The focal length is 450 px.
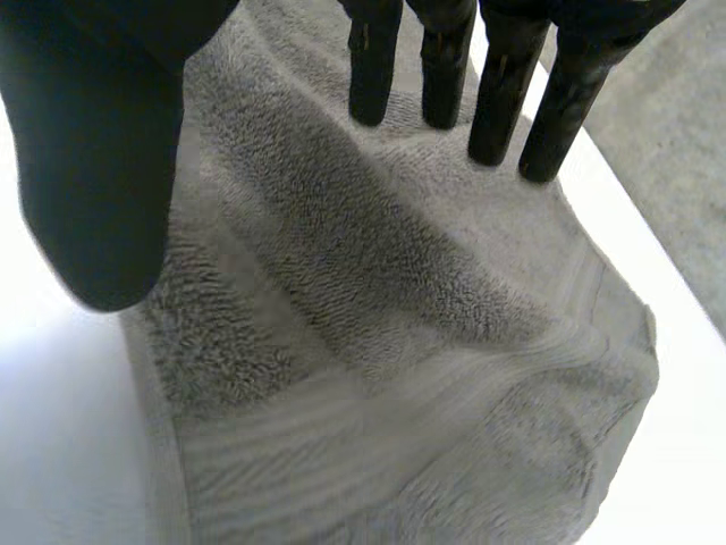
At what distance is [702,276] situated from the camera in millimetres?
496

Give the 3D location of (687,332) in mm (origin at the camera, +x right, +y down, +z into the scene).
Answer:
(323, 62, 434)

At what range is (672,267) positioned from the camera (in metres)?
0.505

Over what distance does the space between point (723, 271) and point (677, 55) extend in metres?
0.245

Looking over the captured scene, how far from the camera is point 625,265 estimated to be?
0.422 m

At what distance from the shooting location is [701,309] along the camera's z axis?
49.3 centimetres

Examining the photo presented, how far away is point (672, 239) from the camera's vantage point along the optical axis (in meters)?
0.513

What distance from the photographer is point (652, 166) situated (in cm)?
52.1

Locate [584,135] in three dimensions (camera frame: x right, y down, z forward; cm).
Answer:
(28.4, -16.7, 55.9)

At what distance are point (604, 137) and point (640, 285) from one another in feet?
0.759

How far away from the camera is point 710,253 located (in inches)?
19.25

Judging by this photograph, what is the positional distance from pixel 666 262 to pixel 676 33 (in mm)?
255

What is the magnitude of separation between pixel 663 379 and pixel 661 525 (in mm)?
131

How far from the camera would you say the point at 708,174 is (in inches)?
19.00

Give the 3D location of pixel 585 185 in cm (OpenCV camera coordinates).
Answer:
(24.2, -8.8, 47.4)

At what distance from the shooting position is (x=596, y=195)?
47.6cm

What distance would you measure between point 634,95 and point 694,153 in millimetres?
97
